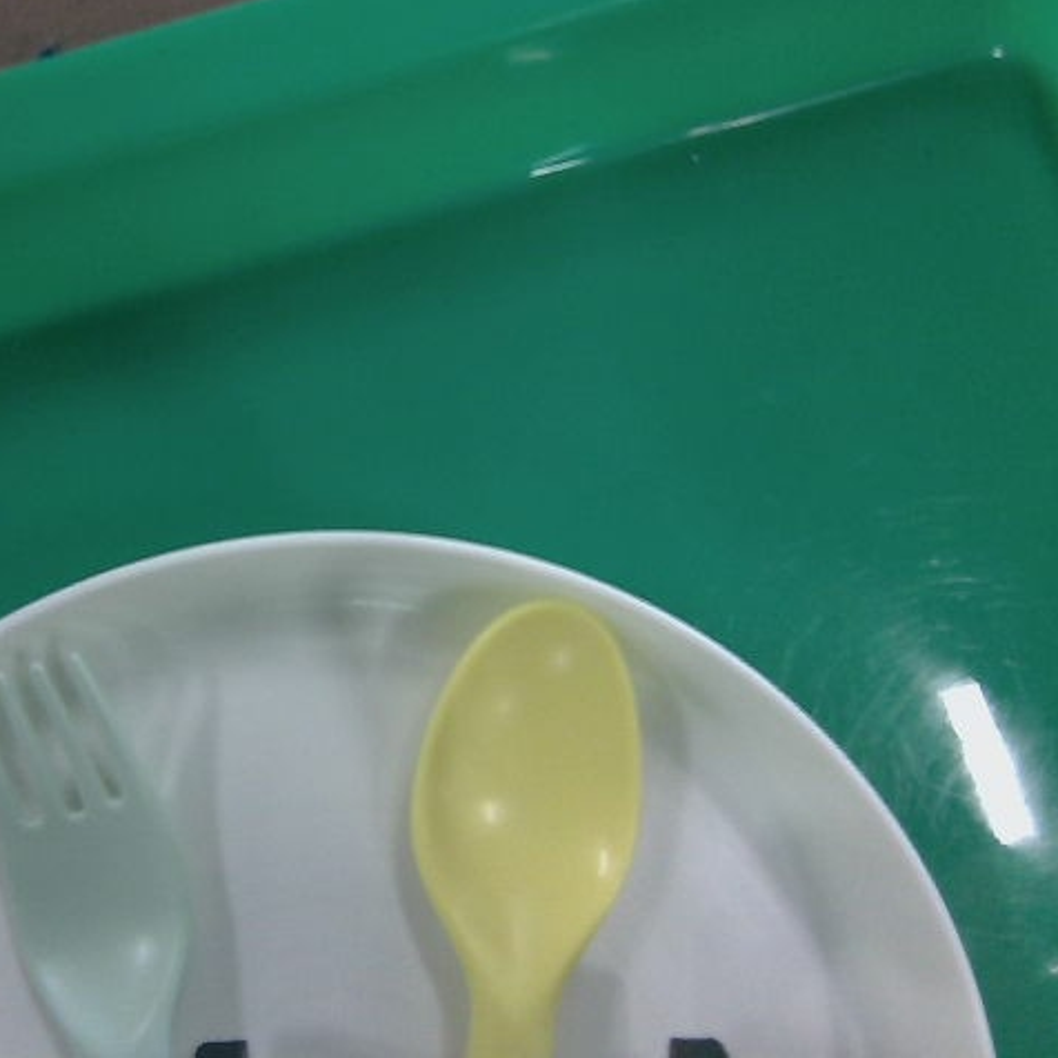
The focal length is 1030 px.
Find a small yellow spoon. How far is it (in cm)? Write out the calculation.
Location: (525, 819)
Endpoints: (412, 829), (636, 829)
Size in pixels = 636 - 412 = 224 px
Real size: about 3.2 cm
Depth = focal length * real size / size in pixels = 1030 * 3.2 / 224 = 14.7 cm
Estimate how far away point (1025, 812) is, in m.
0.167
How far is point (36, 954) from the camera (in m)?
0.146
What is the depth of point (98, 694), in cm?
14.5
